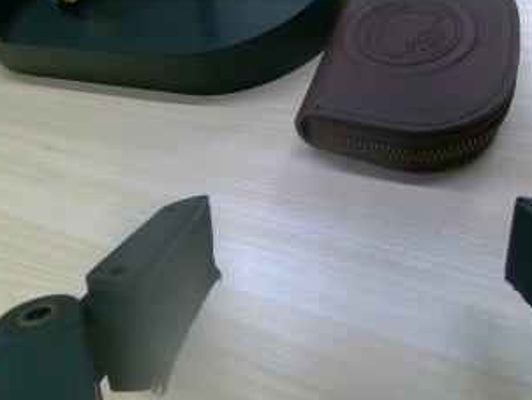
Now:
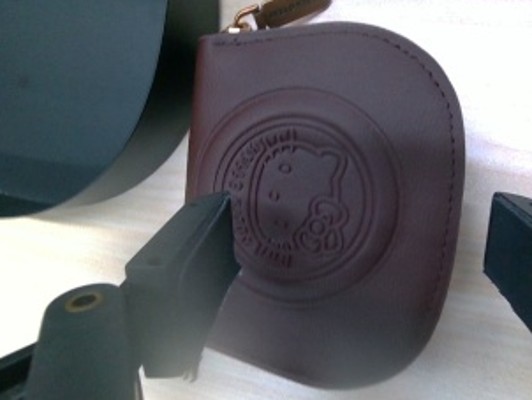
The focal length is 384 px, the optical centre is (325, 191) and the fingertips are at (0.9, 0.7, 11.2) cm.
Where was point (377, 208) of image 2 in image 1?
[463, 33]
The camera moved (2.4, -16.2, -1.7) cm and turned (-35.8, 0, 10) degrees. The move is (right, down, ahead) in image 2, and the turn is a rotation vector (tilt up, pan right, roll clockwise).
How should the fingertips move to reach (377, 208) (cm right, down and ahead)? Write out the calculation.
Match in image 1: (463, 33)
Lens distortion: small
With the camera's turn undone = (463, 33) rotated by (35.8, 0, -10) degrees = (488, -481)
Shift in y = -481 − 208 = -689 px
Pixels from centre = -481 − 191 = -672 px
Depth = (focal length × move down − pixels from centre × move ahead) / shift = (384 × (-16.2) − (-672) × (-1.7)) / (-689) = (-6220.8 − 1142.4) / (-689) = -7363.2 / (-689) = 10.7 cm
Right of the camera = (x − centre x) × depth / focal length = (377 − 325) × 10.7 / 384 = 1.4 cm
Down from the camera = (y − centre y) × depth / focal length = (208 − 191) × 10.7 / 384 = 0.5 cm
Offset = (right, down, depth) − fingertips = (1.4, 0.5, 10.7) − (0.9, 0.7, 11.2) = (0.5, -0.2, -0.5) cm
Would the fingertips close on that exact spot? yes
